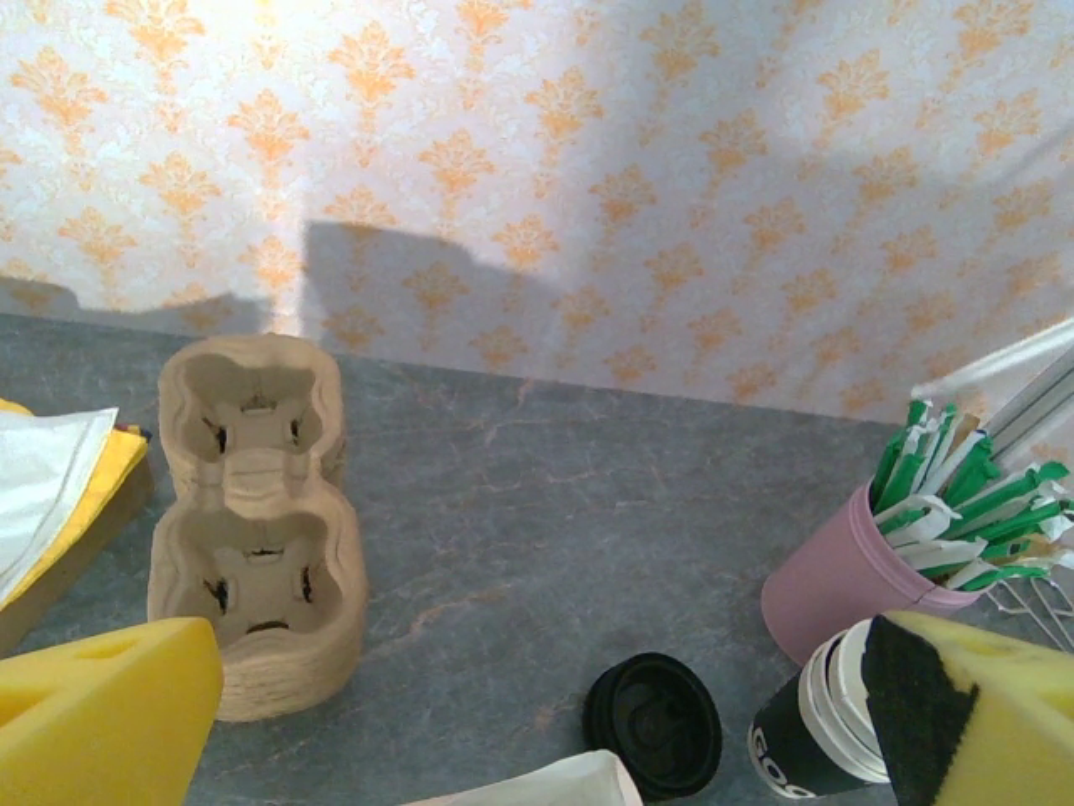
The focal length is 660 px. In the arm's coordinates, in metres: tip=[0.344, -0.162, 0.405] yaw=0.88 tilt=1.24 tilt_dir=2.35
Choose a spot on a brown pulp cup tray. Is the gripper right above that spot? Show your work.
Brown pulp cup tray: at (252, 521)
Where the gripper would land: below the picture
Gap right in the picture ≈ -0.096 m
Gap up in the picture ≈ 0.173 m
Picture right, in the arm's axes = (cos(yaw), sin(yaw)) = (cos(0.88), sin(0.88)) = (0.637, 0.771)
Picture up, in the arm's axes = (-sin(yaw), cos(yaw)) = (-0.771, 0.637)
Move = gap right × picture right + gap up × picture up = -0.096 × (0.637, 0.771) + 0.173 × (-0.771, 0.637) = (-0.195, 0.036) m
Goal = tip + move = (0.344, -0.162) + (-0.195, 0.036) = (0.149, -0.126) m
Length of the move = √((-0.195)² + 0.036²) = 0.198 m
Lined up (within 0.02 m)? 0.198 ≥ 0.02, so no
